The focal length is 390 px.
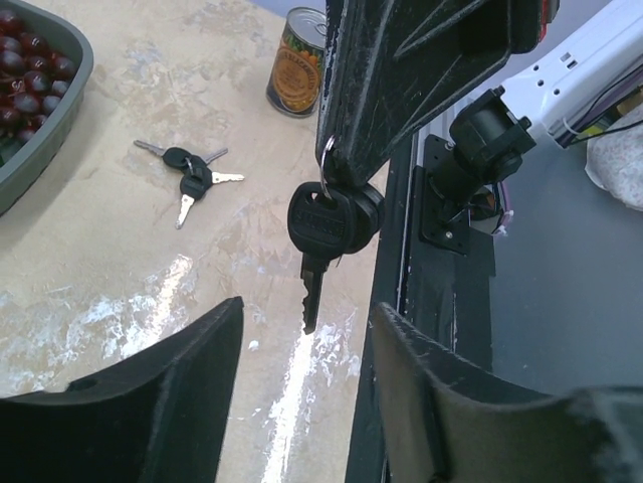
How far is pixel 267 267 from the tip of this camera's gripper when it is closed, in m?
0.260

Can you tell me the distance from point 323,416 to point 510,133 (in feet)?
1.125

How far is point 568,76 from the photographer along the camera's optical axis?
15.05 inches

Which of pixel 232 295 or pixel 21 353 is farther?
pixel 232 295

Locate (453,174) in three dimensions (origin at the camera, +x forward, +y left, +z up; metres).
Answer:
(0.502, -0.161, 0.090)

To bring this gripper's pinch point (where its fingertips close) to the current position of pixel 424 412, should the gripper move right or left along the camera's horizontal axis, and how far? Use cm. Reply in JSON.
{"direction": "right", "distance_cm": 2.6}

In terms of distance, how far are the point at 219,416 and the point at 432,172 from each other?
486mm

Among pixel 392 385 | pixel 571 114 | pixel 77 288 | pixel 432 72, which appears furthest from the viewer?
pixel 571 114

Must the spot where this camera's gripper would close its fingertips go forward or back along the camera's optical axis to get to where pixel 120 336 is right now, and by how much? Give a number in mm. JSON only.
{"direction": "forward", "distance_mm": 174}

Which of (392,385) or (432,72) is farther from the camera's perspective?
(432,72)

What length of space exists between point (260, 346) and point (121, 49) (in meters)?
0.401

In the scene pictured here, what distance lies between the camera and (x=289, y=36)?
1.447ft

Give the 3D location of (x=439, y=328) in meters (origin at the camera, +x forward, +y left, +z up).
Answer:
(0.435, -0.124, -0.093)

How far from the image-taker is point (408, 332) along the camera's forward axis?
10.9 cm

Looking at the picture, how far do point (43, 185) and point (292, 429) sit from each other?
31.8 centimetres

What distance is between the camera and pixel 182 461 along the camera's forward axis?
8.6 cm

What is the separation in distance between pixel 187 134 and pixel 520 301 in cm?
45.6

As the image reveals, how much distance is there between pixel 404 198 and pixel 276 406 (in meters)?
0.310

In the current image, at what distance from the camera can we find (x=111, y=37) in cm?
47.9

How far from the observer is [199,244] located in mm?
388

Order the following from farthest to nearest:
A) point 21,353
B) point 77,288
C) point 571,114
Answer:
point 571,114 → point 77,288 → point 21,353

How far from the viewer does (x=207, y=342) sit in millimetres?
103

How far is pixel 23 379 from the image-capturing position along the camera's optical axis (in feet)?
0.938

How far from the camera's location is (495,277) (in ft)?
1.646

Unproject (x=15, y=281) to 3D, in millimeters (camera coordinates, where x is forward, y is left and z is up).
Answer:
(315, 254, -30)

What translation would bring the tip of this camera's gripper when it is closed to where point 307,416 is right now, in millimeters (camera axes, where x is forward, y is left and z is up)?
(197, 10, -127)

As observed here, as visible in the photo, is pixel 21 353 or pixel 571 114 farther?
pixel 571 114
